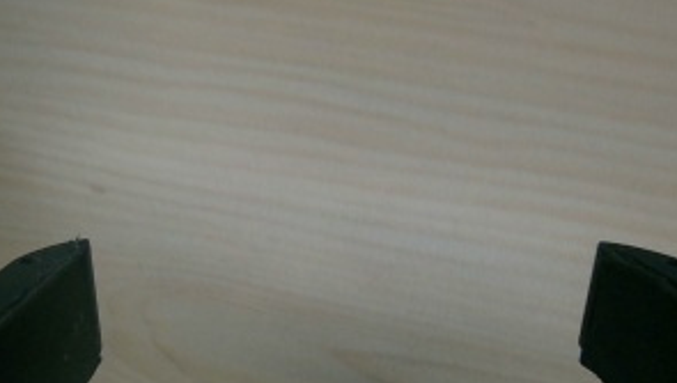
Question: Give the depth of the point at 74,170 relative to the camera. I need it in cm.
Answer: 20.3 cm

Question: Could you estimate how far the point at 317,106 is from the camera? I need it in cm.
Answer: 21.8 cm

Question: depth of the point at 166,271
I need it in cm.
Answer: 18.3 cm

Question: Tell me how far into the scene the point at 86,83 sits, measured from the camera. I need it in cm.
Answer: 22.6 cm

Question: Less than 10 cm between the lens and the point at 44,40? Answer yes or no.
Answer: No

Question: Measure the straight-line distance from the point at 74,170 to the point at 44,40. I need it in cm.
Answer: 8.2 cm

